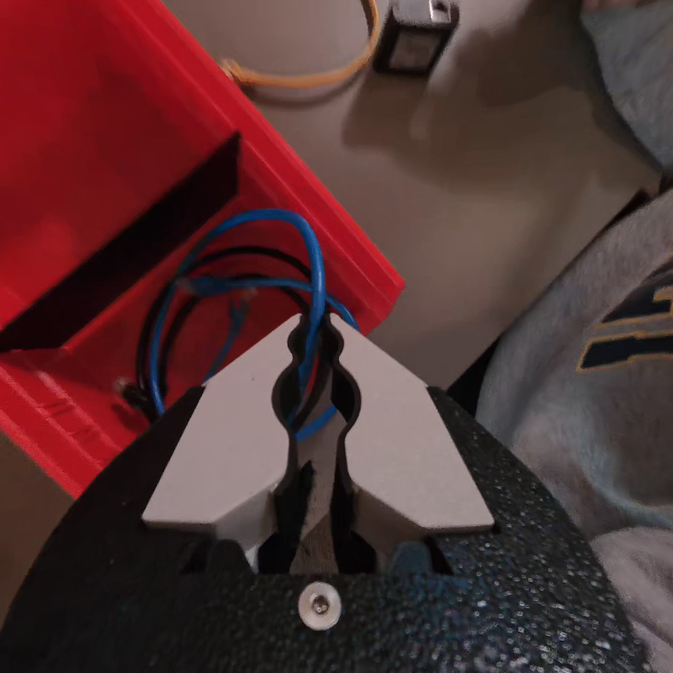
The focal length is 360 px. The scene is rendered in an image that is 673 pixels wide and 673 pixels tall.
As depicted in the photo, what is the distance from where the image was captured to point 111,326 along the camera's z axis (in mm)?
278

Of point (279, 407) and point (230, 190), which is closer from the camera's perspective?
point (279, 407)

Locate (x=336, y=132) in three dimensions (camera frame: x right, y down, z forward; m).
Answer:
(-0.002, -0.175, 0.323)

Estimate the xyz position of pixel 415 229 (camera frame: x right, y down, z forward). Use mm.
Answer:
(69, -94, 332)

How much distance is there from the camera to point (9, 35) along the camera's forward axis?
0.217 m

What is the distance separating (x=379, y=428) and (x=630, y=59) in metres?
0.444

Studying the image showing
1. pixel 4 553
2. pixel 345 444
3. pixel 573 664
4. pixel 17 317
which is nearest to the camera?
pixel 573 664

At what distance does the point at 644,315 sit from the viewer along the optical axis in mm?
287

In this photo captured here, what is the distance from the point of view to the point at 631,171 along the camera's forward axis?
375 millimetres

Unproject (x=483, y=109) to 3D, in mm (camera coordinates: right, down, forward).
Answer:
(132, -205, 350)

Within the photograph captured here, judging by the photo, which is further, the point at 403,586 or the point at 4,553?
the point at 4,553

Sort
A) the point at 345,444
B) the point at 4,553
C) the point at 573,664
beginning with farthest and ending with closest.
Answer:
the point at 4,553, the point at 345,444, the point at 573,664

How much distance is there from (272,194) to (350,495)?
0.229 meters

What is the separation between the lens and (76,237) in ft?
0.908

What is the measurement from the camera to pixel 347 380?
9.9 cm

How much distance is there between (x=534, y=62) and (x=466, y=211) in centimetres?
15.7

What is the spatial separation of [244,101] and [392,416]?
0.668 feet

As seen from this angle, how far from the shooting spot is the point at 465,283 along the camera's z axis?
33.8 centimetres

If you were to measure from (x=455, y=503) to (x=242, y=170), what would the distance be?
0.260 m

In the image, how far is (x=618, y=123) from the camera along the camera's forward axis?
0.375 m

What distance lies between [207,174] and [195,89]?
5.0cm

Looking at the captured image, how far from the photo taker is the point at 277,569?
0.910 feet
